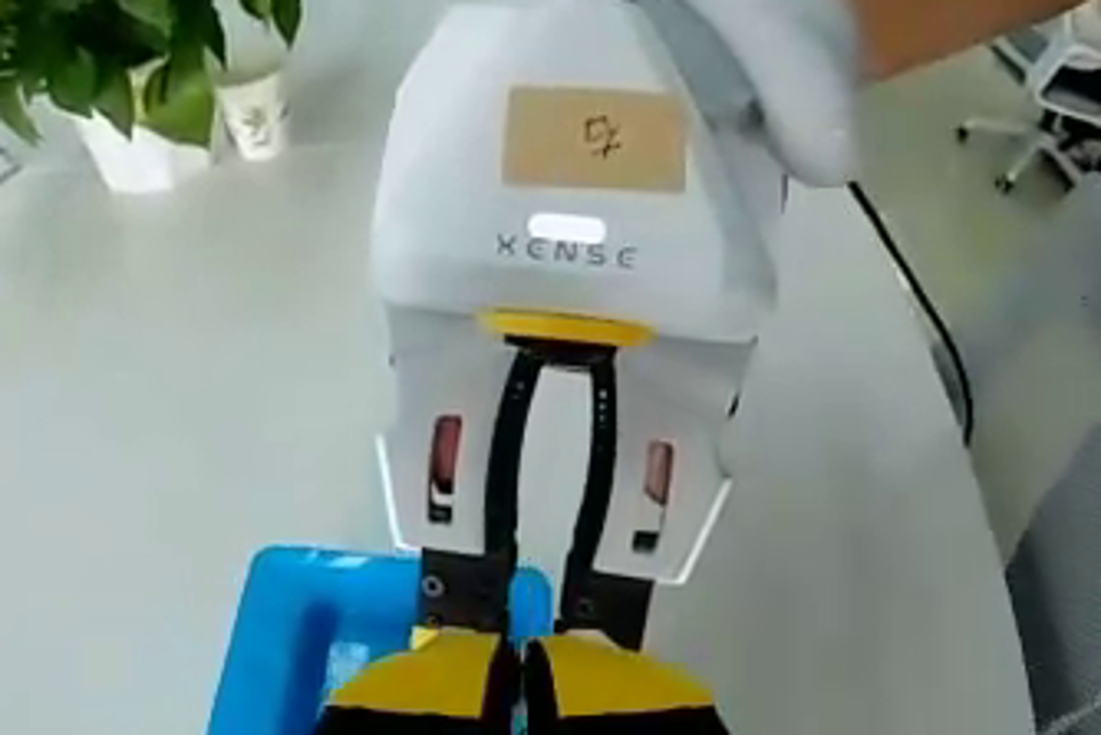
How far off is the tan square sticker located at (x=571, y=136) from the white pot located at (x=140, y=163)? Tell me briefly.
Around 58.6 centimeters, point to point.
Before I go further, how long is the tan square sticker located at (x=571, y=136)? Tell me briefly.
Probably 2.5 centimeters.
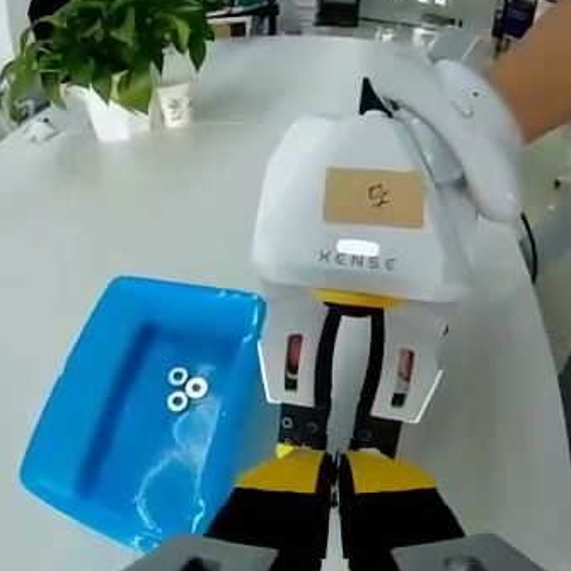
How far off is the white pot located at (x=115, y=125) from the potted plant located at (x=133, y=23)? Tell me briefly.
Around 23.3 centimeters, point to point.
